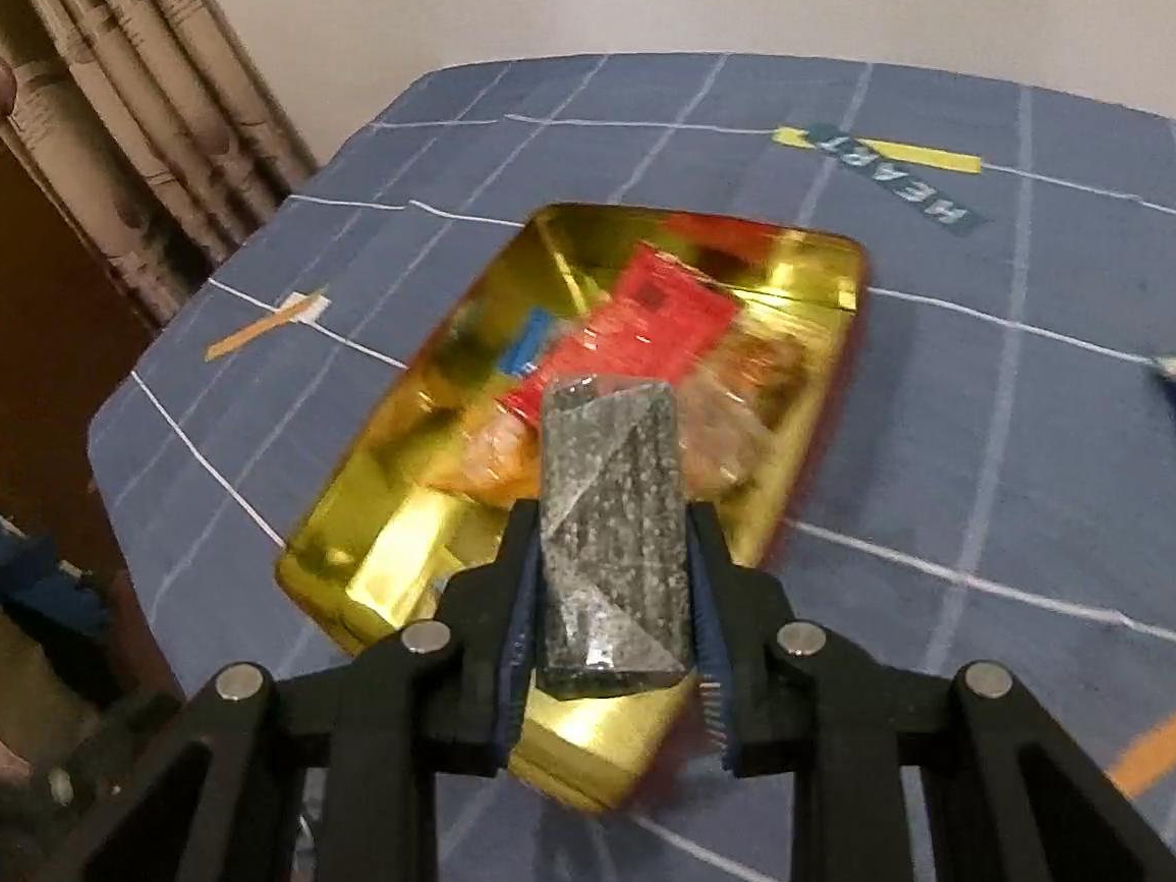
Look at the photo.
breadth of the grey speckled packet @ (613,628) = 25 mm
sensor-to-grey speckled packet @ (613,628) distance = 98 mm
